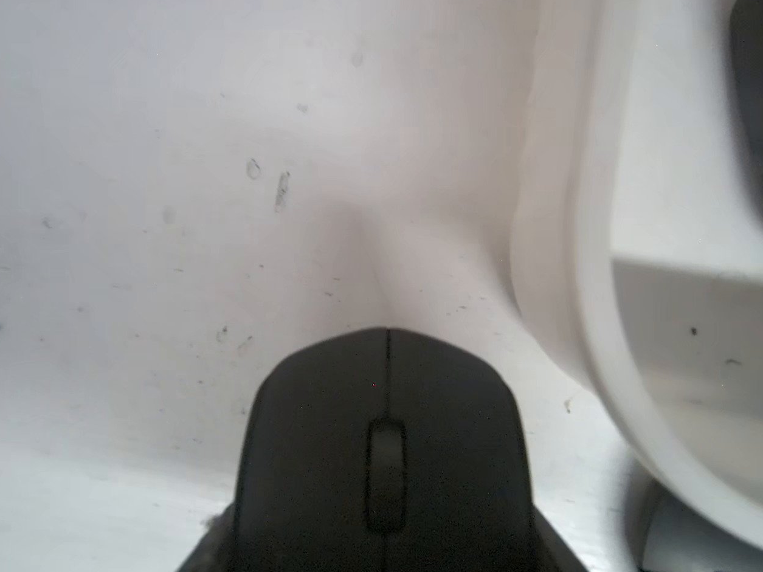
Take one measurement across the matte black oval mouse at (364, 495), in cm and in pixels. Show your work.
Real span: about 5.4 cm
Edges: (236, 495), (530, 495)
Apparent span = 530 - 236 = 294 px
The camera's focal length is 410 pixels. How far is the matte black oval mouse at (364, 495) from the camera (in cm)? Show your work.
Depth = focal length * real span / apparent span = 410 * 5.4 / 294 = 7.5 cm
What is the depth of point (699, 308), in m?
0.126
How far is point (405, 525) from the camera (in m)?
0.070
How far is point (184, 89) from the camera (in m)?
0.126
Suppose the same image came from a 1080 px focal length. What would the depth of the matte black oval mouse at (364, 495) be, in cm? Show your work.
Depth = focal length * real span / apparent span = 1080 * 5.4 / 294 = 19.8 cm
